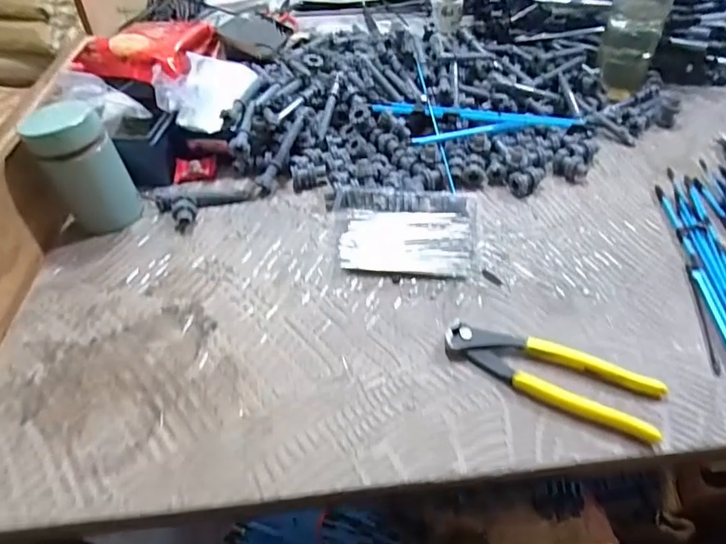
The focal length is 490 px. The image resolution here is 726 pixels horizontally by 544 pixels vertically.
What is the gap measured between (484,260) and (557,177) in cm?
15.7

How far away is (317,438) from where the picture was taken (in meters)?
0.361

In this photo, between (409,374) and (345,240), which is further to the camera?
(345,240)

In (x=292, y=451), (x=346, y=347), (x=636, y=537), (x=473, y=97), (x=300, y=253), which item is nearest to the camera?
(x=292, y=451)

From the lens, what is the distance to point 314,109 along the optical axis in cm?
58.3

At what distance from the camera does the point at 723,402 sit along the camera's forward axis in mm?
345

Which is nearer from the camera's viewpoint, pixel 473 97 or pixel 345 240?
pixel 345 240

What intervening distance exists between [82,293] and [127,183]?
0.414 feet

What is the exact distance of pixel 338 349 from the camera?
410 millimetres

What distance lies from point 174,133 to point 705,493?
3.241ft

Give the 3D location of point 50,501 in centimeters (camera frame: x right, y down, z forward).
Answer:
(-20.8, 15.3, 34.8)

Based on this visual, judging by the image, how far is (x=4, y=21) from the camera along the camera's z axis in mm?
1876

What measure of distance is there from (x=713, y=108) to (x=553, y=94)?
8.84 inches

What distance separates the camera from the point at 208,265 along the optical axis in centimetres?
48.5

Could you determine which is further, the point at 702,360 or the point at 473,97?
the point at 473,97

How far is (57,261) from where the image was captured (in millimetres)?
502

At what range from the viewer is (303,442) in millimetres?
360

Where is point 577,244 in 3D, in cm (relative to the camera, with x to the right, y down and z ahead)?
(21.2, -2.8, 47.0)

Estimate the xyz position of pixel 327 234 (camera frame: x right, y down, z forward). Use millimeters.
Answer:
(-35, -37, 501)

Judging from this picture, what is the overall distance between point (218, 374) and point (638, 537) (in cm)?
83.3

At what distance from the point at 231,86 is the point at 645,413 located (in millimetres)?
529

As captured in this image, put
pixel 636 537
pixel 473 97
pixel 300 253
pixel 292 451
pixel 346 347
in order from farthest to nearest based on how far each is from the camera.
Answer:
pixel 636 537, pixel 473 97, pixel 300 253, pixel 346 347, pixel 292 451

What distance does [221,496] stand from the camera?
0.339 m
